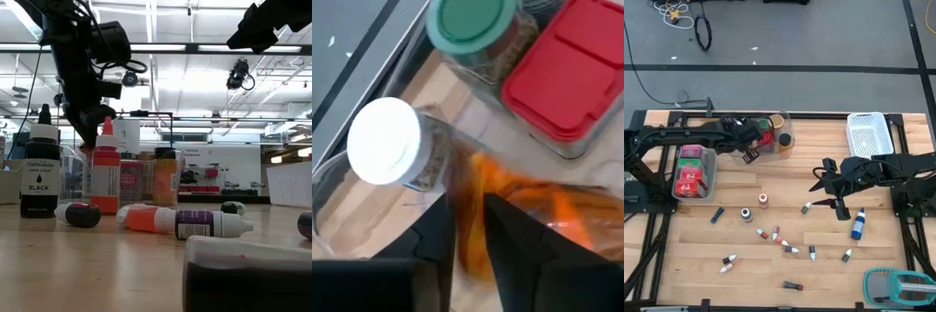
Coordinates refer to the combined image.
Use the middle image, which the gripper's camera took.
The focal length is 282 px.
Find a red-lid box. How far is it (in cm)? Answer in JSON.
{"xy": [580, 64], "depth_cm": 12.9}
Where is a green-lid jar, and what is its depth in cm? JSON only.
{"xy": [468, 24], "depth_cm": 12.6}
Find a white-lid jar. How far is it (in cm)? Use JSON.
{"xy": [393, 142], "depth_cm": 13.5}
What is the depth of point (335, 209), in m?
0.29
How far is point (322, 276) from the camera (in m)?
0.03
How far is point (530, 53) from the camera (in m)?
0.14
